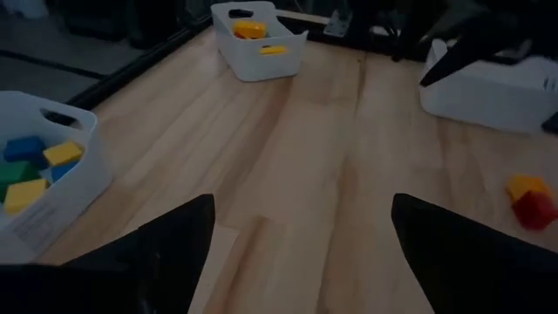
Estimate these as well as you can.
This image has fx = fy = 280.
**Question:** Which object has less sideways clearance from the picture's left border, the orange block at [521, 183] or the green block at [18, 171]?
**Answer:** the green block

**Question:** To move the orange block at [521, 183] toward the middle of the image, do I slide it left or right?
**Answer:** left

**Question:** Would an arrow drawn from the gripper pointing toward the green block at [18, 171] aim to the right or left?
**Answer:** left

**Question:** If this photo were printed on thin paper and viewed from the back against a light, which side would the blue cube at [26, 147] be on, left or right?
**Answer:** right

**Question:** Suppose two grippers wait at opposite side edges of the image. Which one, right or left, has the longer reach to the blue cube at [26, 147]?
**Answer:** right

